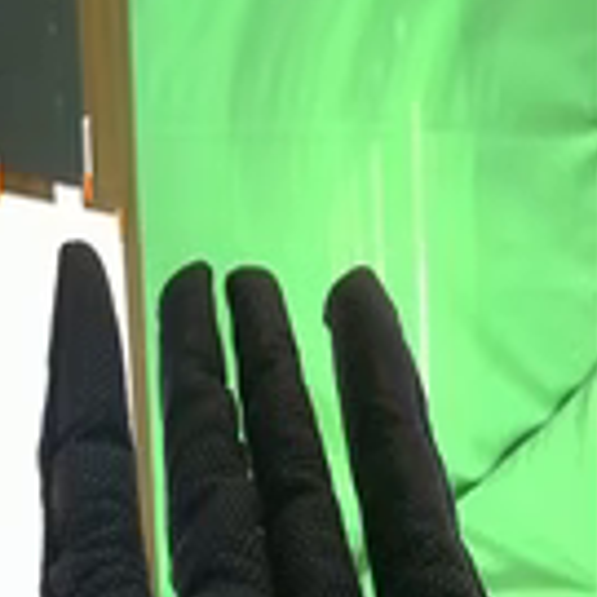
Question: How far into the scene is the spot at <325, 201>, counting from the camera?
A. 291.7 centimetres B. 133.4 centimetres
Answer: B

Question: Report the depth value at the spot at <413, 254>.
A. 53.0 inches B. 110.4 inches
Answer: A

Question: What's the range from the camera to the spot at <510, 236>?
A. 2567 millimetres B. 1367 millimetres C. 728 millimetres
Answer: B

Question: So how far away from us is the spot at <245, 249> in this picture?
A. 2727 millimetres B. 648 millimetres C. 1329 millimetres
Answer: C

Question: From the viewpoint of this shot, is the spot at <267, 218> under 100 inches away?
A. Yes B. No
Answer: A

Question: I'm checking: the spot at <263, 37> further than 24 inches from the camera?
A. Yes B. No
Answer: A

